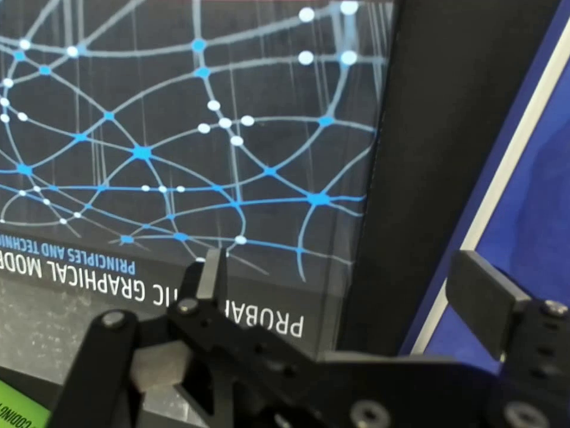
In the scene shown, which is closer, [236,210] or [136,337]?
[136,337]

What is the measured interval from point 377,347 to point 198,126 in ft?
0.521

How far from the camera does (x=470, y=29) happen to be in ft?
0.578

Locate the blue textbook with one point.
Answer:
[565, 196]

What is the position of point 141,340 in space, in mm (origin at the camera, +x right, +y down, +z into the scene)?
(-37, 33, 102)

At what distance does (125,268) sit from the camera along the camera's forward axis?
0.637 feet

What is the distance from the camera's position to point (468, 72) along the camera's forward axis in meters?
0.182

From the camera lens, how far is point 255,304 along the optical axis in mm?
185

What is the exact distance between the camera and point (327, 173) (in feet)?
0.521

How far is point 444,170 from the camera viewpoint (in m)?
0.197

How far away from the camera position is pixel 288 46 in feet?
0.482

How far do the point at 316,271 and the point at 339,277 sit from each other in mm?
10

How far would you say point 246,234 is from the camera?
174mm

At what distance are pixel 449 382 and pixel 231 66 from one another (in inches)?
4.91

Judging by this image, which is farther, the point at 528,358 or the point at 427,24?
the point at 427,24

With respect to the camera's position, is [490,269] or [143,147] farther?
[143,147]

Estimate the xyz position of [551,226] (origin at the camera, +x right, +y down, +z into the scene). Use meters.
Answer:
(0.105, 0.005, 0.169)

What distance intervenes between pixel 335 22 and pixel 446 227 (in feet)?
0.376
